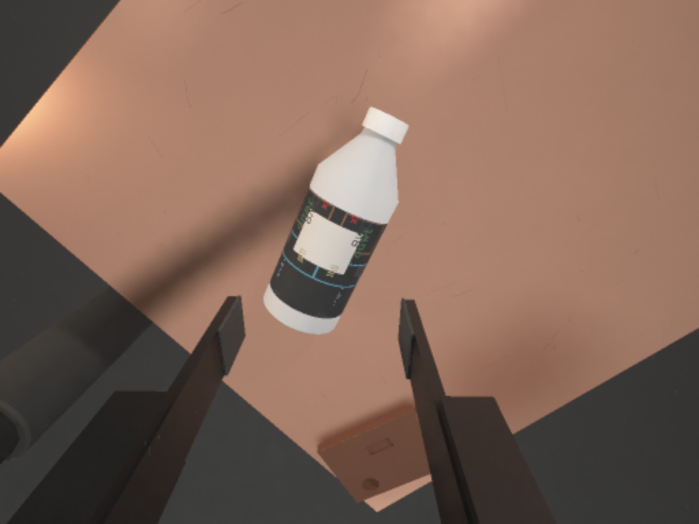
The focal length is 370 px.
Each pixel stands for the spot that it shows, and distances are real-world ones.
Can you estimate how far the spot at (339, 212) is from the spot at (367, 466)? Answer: 0.30 metres.
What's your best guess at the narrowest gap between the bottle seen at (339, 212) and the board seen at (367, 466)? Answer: 0.14 metres.
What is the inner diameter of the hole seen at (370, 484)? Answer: 0.02 metres.
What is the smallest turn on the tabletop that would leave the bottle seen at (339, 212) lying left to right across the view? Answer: 65 deg.
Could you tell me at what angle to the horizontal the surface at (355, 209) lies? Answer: 5 deg.
